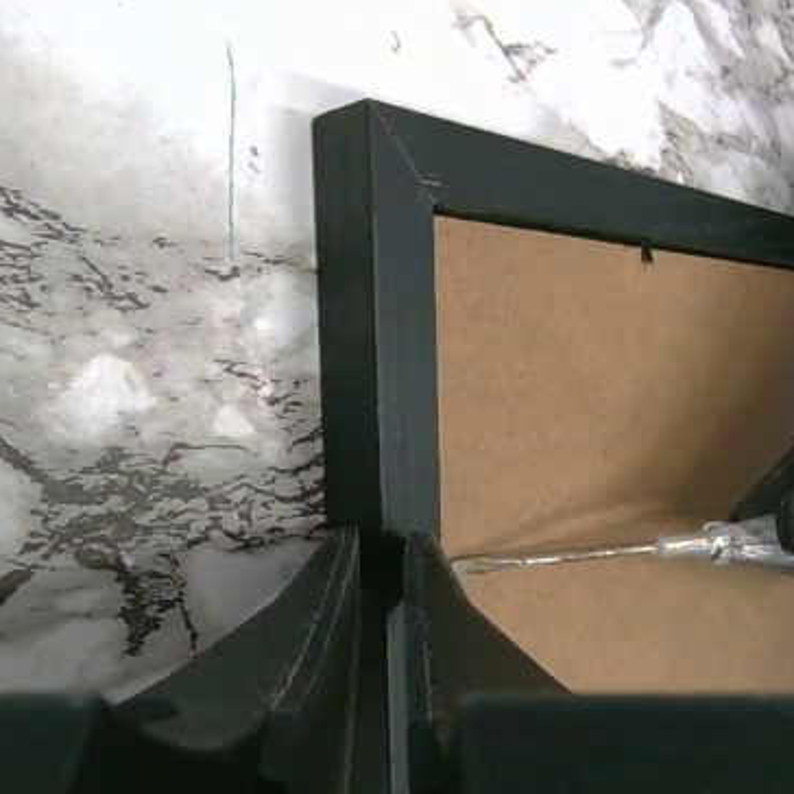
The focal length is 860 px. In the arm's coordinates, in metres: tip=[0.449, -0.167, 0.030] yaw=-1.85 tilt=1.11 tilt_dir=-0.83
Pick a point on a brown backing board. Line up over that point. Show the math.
Brown backing board: pixel (620, 393)
Where the gripper would land: (380, 550)
Error right in the image ≈ 0.080 m
Error up in the image ≈ 0.030 m
Image right, in the arm's axes = (cos(yaw), sin(yaw)) = (cos(-1.85), sin(-1.85)) = (-0.276, -0.961)
Image up, in the arm's axes = (-sin(yaw), cos(yaw)) = (0.961, -0.276)
Move = error right × image right + error up × image up = 0.080 × (-0.276, -0.961) + 0.030 × (0.961, -0.276) = (0.007, -0.085) m
Goal = tip + move = (0.449, -0.167) + (0.007, -0.085) = (0.456, -0.252) m
Distance to move = √(0.007² + (-0.085)²) = 0.085 m
Lined up before moving (within 0.02 m)? 0.085 ≥ 0.02, so no
